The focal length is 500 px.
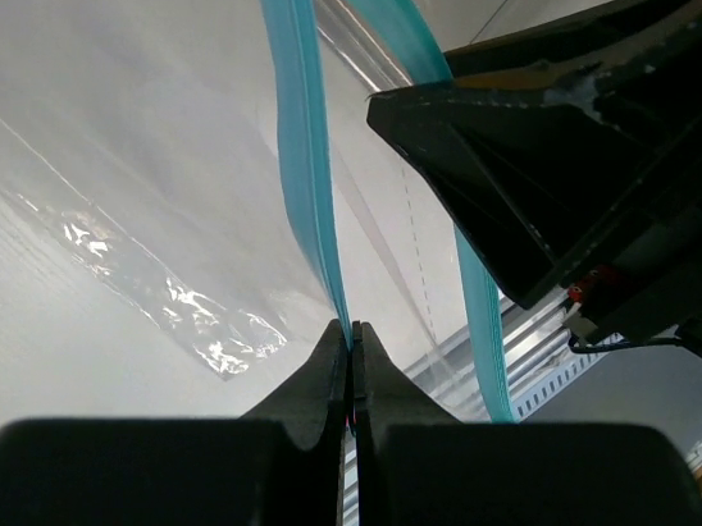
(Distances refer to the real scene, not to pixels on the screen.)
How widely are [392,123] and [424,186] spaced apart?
22.0 cm

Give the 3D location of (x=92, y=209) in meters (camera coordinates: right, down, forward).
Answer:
(-0.143, -0.030, 0.278)

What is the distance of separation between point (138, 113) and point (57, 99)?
0.038 metres

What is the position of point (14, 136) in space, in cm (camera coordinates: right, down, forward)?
(-16.7, -6.3, 25.0)

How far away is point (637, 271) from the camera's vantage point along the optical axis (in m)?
0.124

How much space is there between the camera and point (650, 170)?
97mm

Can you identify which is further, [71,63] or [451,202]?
[71,63]

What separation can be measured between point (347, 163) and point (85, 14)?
165 mm

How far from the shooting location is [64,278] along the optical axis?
0.941 ft

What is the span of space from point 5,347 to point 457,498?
0.332m

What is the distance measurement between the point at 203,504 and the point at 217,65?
0.282 metres

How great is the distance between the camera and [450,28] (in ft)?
1.063

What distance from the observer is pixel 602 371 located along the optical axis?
1.884 ft

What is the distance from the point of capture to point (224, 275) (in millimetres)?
328

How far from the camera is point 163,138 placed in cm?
27.9

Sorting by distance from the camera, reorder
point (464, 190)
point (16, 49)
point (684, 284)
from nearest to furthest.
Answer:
point (684, 284)
point (464, 190)
point (16, 49)

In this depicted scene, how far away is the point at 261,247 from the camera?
331mm

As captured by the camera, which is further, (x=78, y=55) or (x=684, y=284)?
(x=78, y=55)

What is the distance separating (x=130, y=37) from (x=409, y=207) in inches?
8.14

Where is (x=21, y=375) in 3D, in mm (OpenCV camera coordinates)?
(-197, 67, 298)

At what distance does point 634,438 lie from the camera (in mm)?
32

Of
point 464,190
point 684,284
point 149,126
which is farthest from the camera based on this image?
point 149,126

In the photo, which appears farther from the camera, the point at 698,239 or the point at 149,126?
the point at 149,126
